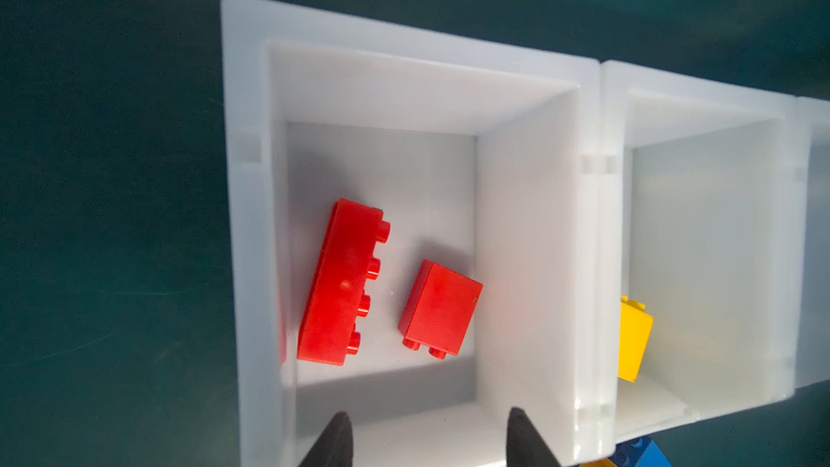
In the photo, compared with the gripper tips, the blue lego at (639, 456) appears lower.
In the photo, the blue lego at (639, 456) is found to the right of the gripper.
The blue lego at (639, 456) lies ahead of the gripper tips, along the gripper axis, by 78 millimetres.
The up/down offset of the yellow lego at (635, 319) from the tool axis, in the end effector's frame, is 44 millimetres down.
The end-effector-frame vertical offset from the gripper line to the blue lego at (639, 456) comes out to 147 millimetres down.
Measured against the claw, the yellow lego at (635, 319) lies right.
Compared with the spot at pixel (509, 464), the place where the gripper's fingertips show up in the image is higher.
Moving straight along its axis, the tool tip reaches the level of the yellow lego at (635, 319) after 91 millimetres.
